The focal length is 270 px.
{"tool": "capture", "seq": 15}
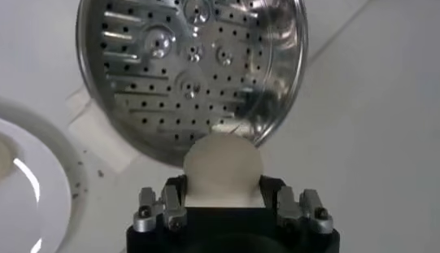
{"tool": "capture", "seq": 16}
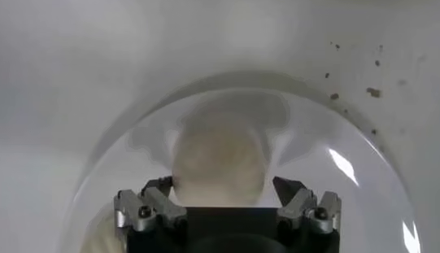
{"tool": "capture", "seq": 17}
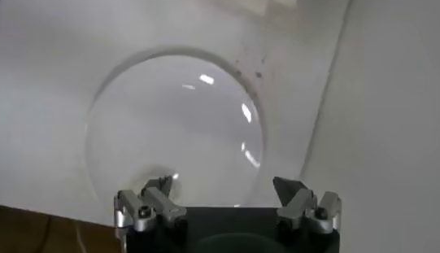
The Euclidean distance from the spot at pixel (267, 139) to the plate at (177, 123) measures 18.7 centimeters.
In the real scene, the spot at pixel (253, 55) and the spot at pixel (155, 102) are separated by 21.2 centimeters, point to point.
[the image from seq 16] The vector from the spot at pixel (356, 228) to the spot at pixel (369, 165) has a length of 6.3 centimeters.
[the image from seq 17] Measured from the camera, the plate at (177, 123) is 48.8 centimeters away.
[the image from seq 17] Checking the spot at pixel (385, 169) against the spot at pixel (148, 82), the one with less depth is the spot at pixel (385, 169).
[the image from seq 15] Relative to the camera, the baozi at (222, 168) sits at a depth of 23.4 centimeters.
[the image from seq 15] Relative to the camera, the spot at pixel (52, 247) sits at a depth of 45.8 centimeters.
